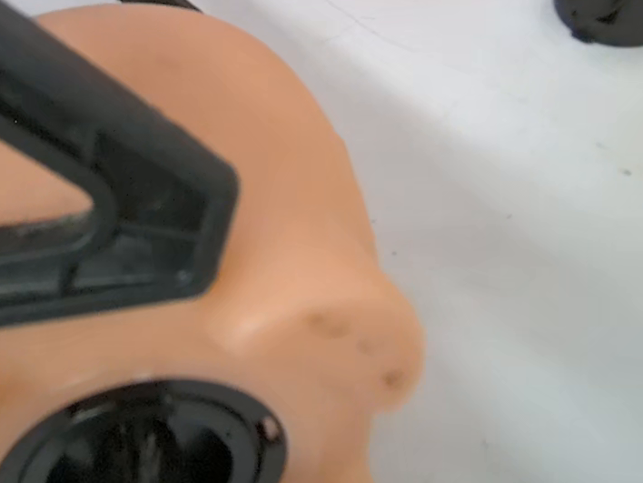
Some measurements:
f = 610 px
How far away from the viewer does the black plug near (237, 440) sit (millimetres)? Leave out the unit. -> 94
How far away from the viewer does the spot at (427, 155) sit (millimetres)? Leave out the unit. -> 189
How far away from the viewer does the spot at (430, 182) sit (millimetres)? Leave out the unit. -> 185
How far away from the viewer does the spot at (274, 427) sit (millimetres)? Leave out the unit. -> 96
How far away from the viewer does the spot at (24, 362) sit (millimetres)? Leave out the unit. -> 75
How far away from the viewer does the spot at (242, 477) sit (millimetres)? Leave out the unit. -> 98
